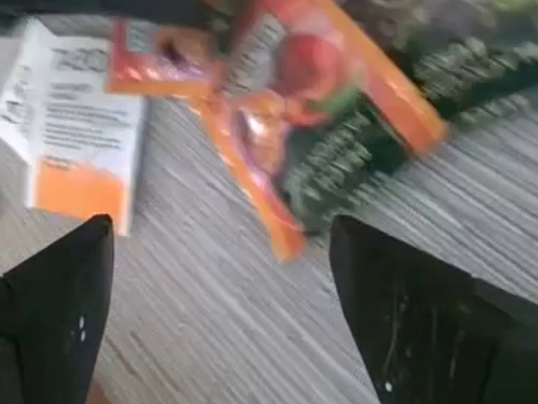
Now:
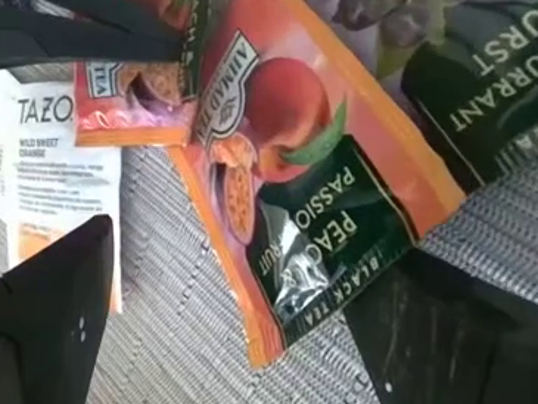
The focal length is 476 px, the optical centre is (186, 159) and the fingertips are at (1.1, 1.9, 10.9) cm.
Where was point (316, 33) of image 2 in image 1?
[335, 17]
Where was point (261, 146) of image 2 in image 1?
[288, 98]
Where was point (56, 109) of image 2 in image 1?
[90, 60]
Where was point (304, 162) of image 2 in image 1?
[326, 111]
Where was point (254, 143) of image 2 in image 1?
[282, 96]
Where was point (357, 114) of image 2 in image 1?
[369, 77]
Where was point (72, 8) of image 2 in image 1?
out of view
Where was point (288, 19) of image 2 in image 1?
[311, 5]
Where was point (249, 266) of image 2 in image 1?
[274, 190]
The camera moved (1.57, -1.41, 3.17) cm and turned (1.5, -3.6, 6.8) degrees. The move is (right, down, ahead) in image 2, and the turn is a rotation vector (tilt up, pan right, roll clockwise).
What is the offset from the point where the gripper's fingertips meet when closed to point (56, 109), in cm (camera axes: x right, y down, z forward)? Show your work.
Same point in image 1: (90, 60)
Lens distortion: small
With the camera's turn undone = (90, 60) rotated by (-1.5, 3.6, -6.8) degrees = (111, 84)
Parallax in x = 111 − 56 = 55 px
Pixels from centre = 111 − 186 = -75 px
Depth = (focal length × move right − pixels from centre × move ahead) / parallax = (476 × 1.57 − (-75) × 3.17) / 55 = (747.32 − (-237.75)) / 55 = 985.07 / 55 = 17.9 cm
Right of the camera = (x − centre x) × depth / focal length = (56 − 186) × 17.9 / 476 = -4.9 cm
Down from the camera = (y − centre y) × depth / focal length = (109 − 159) × 17.9 / 476 = -1.9 cm
From the fingertips = (right, down, depth) − fingertips = (-4.9, -1.9, 17.9) − (1.1, 1.9, 10.9) = (-6.0, -3.8, 7.0) cm
If I closed now, would that point be between the fingertips? no
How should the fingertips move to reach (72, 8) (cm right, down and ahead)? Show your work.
Same point in image 1: out of view, so can't triangulate
Depth ≈ 12.7 cm
Right of the camera = (x − centre x) × depth / focal length = (72 − 186) × 12.7 / 476 = -3.0 cm
Down from the camera = (y − centre y) × depth / focal length = (8 − 159) × 12.7 / 476 = -4.0 cm
From the fingertips = (right, down, depth) − fingertips = (-3.0, -4.0, 12.7) − (1.1, 1.9, 10.9) = (-4.1, -5.9, 1.8) cm
If I closed now, would that point be between the fingertips? no
